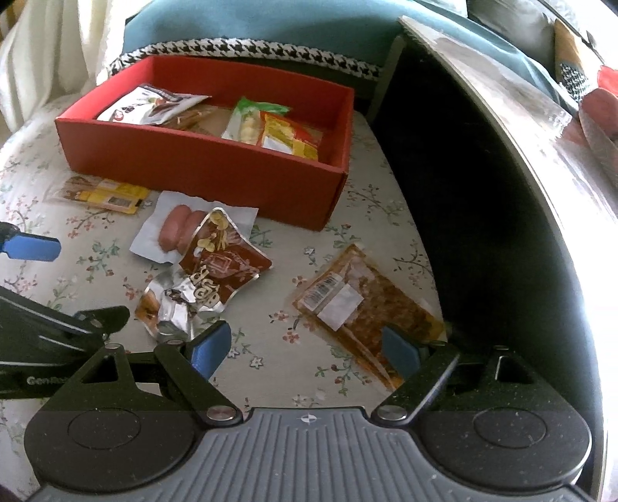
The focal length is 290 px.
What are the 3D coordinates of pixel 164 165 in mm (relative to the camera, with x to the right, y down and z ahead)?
(-117, -76, 202)

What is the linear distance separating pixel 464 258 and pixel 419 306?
53 millimetres

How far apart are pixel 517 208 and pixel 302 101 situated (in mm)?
271

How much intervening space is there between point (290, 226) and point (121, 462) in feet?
0.72

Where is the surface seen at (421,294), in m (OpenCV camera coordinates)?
(0.094, 0.028, 0.232)

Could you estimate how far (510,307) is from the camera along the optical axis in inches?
5.83

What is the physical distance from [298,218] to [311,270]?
0.04m

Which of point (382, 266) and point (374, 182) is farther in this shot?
point (374, 182)

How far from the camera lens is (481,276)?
18.1 cm

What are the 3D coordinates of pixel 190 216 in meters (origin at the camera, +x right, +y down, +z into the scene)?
(-0.093, -0.035, 0.211)

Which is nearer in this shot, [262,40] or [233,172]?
[233,172]

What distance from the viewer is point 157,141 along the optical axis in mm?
182

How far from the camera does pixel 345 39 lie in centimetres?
28.0

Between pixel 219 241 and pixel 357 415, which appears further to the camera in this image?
pixel 219 241

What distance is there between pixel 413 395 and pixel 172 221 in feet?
0.68

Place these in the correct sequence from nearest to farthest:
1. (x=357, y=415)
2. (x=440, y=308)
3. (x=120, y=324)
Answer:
1. (x=357, y=415)
2. (x=120, y=324)
3. (x=440, y=308)

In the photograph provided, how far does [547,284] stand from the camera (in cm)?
11.6

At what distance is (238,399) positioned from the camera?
16.8cm

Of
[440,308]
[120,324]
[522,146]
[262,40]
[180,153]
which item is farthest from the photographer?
[262,40]

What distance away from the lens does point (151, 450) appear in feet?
0.13

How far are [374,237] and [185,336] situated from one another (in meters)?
0.18

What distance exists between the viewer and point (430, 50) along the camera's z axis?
19.5cm

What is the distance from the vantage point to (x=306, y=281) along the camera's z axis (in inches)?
8.64
